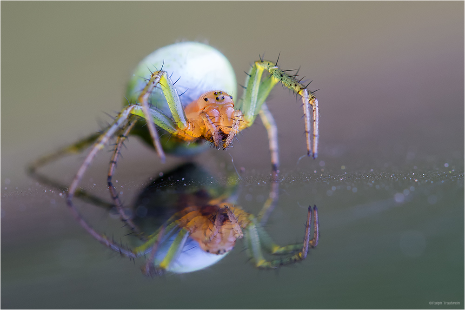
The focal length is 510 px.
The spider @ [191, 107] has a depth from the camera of 18 millimeters.
